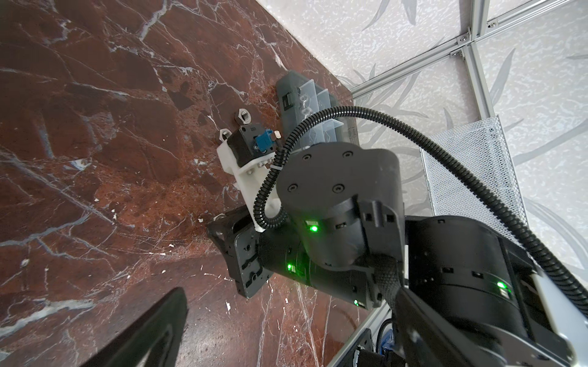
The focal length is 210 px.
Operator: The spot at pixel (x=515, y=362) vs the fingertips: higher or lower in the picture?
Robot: lower
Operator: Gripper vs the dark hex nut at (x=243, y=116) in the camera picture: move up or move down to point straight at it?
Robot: up
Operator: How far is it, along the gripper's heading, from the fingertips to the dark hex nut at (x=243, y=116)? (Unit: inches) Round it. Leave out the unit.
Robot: 12
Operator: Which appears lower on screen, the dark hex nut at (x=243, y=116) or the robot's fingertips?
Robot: the robot's fingertips
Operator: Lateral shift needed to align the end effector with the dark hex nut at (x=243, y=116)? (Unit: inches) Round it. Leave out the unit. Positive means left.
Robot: 3
